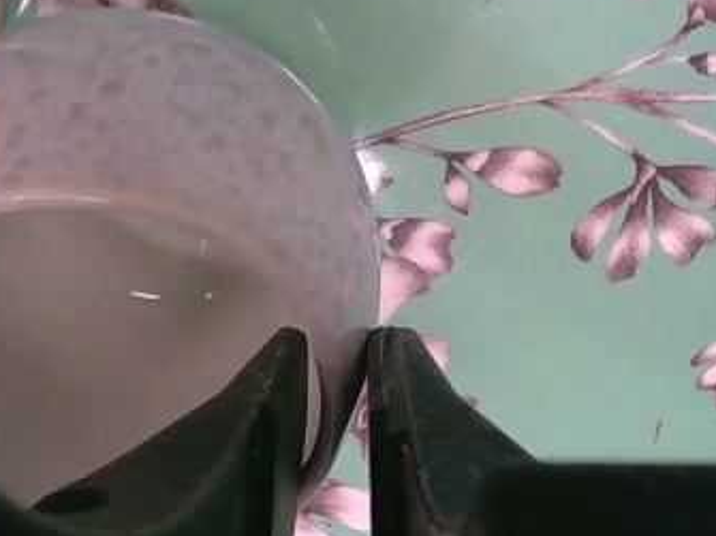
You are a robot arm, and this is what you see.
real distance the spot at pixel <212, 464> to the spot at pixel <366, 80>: 13 cm
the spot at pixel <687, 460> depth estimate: 27 cm
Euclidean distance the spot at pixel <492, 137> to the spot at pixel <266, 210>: 9 cm
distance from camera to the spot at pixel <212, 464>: 8 cm
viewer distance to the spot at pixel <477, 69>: 19 cm
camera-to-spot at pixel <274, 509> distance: 9 cm
